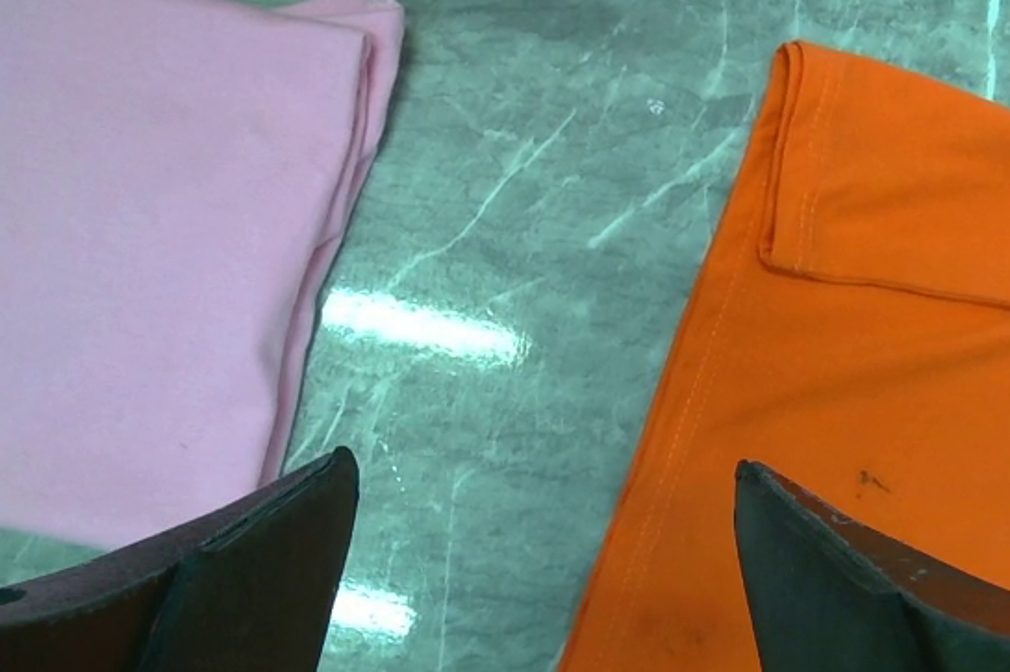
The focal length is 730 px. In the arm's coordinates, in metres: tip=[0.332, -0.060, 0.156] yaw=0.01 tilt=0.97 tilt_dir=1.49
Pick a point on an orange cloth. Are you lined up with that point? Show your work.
Orange cloth: at (927, 319)
Spot straight below the gripper: (513, 461)
Gap right in the picture ≈ 0.175 m
Gap up in the picture ≈ 0.061 m
Picture right, in the arm's axes = (cos(yaw), sin(yaw)) = (cos(0.01), sin(0.01)) = (1.000, 0.010)
Picture up, in the arm's axes = (-sin(yaw), cos(yaw)) = (-0.010, 1.000)
Move = gap right · picture right + gap up · picture up = 0.175 · (1.000, 0.010) + 0.061 · (-0.010, 1.000) = (0.174, 0.063) m
Goal = tip + move = (0.332, -0.060) + (0.174, 0.063) = (0.506, 0.003) m
Distance to move = √(0.174² + 0.063²) = 0.185 m
Lined up (within 0.02 m)? 0.185 ≥ 0.02, so no
